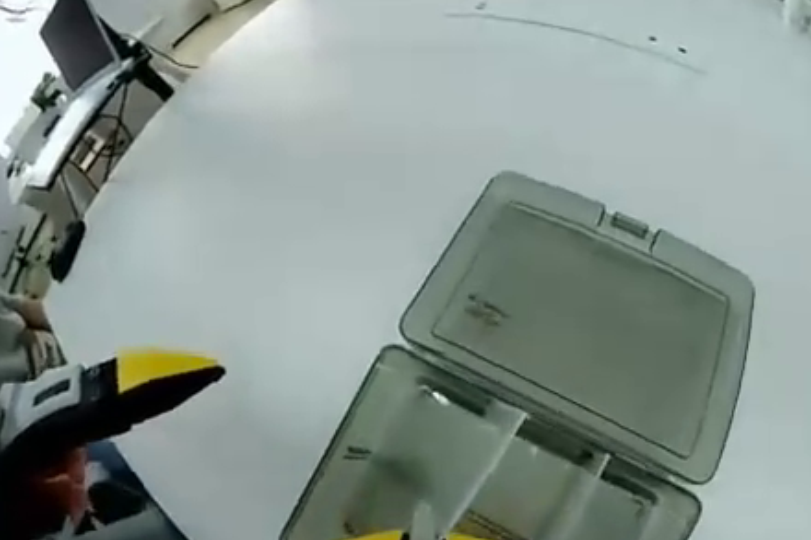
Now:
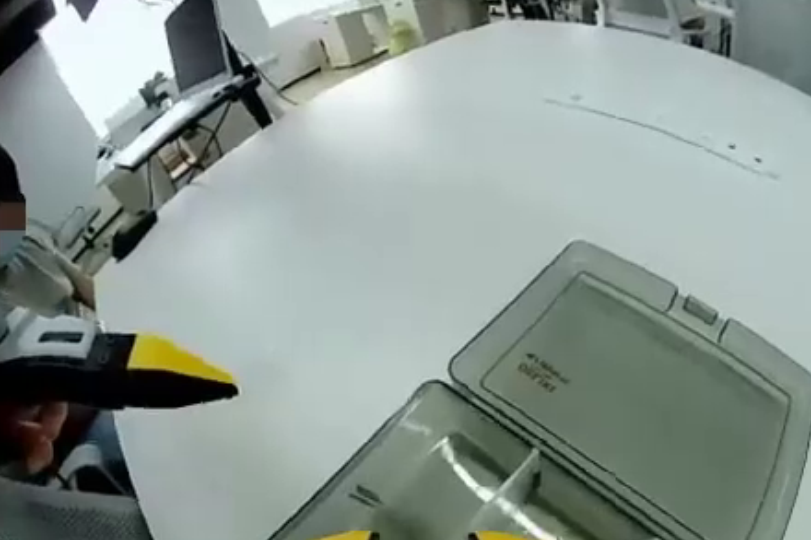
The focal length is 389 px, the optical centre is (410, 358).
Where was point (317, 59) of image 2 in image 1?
[205, 8]
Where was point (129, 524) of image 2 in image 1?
[166, 534]
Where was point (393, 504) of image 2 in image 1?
[382, 451]
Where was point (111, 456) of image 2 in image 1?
[114, 466]
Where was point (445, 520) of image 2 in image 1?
[429, 454]
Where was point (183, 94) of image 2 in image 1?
[76, 92]
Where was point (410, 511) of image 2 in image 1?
[397, 452]
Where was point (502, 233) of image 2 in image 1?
[426, 168]
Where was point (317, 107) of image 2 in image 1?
[217, 67]
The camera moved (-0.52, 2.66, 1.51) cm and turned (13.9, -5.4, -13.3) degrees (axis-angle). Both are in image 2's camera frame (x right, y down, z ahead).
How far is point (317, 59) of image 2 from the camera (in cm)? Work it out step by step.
Match in image 1: (205, 8)
Lens distortion: too large to triangulate
Estimated depth: about 350.6 cm
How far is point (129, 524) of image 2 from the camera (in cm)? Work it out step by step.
Match in image 1: (166, 534)
Lens distortion: too large to triangulate
Estimated depth: about 20.5 cm
